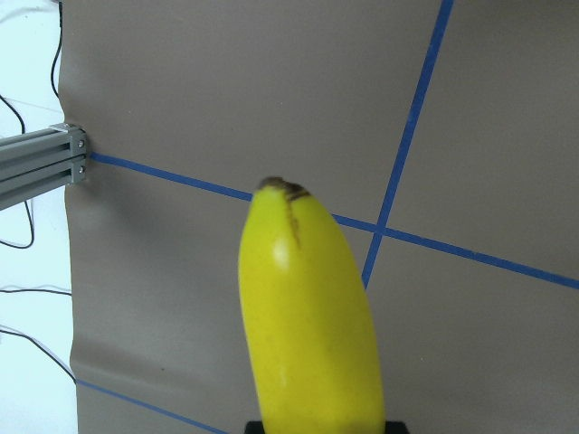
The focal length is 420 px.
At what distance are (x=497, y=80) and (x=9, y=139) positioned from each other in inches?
19.16

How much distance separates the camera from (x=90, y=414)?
707mm

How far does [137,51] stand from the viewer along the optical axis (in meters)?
0.459

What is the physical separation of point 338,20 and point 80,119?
0.326 metres

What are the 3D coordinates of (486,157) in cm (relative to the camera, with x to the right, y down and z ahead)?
(19.5, -5.7, 41.4)

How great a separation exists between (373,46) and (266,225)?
0.325 metres

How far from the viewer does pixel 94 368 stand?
661mm

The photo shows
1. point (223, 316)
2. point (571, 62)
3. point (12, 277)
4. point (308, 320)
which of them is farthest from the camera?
point (12, 277)

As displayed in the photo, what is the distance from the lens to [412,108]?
41.4 centimetres

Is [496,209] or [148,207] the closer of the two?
[496,209]

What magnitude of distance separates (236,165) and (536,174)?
0.312m

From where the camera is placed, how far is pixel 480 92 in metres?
0.394

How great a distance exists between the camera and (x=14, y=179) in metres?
0.425

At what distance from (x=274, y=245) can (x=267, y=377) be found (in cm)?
4.2

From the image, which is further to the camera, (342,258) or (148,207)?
(148,207)

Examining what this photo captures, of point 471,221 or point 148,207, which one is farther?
point 148,207

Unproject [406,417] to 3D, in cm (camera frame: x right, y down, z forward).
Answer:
(15.5, 26.8, 55.2)

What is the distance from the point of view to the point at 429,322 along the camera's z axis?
1.620 ft

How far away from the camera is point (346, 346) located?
0.425 feet

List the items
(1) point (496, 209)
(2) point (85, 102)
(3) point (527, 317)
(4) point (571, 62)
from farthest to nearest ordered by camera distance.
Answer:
(2) point (85, 102)
(3) point (527, 317)
(1) point (496, 209)
(4) point (571, 62)

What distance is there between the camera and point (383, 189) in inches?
17.72

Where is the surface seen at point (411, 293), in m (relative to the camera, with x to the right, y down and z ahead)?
(0.141, 0.091, 0.486)

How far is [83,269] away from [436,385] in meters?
0.501
